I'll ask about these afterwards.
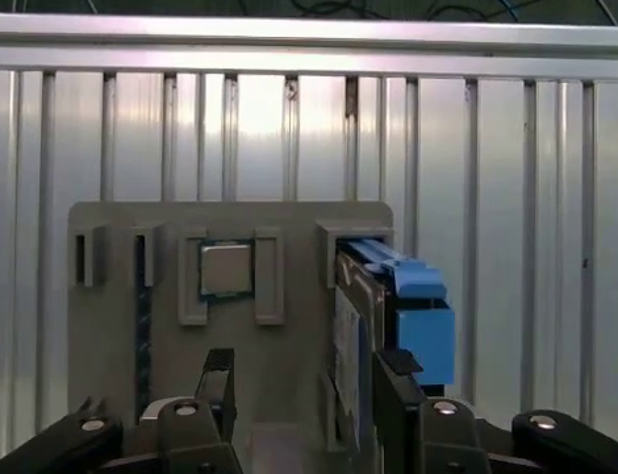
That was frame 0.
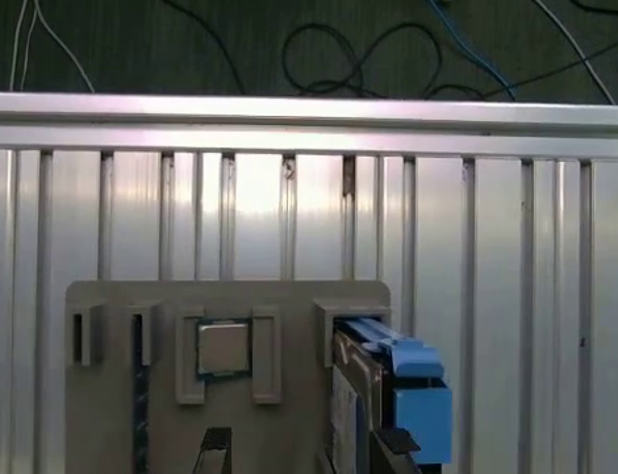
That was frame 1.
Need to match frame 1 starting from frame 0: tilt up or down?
up

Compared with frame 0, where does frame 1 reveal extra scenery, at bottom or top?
top

